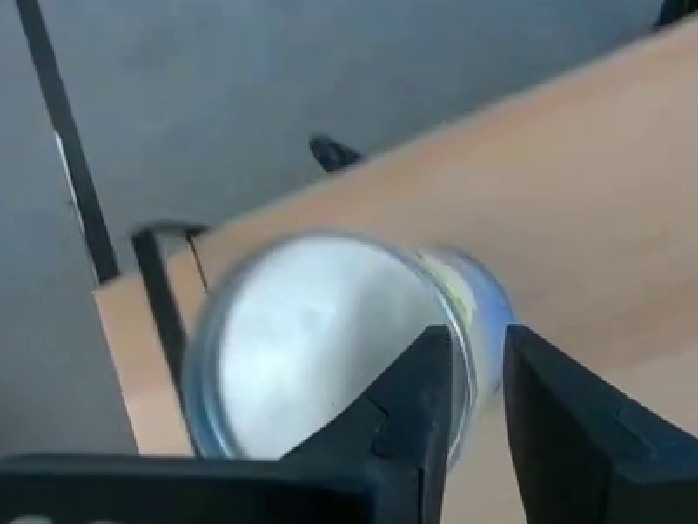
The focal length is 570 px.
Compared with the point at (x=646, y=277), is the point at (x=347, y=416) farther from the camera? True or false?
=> false
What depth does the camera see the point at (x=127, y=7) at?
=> approx. 147.5 cm
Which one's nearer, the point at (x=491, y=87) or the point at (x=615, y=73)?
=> the point at (x=615, y=73)
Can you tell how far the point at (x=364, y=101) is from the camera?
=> approx. 122.8 cm
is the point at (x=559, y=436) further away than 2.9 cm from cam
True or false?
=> true
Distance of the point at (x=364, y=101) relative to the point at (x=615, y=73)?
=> approx. 107.9 cm
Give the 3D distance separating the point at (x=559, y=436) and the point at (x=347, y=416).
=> approx. 2.8 cm
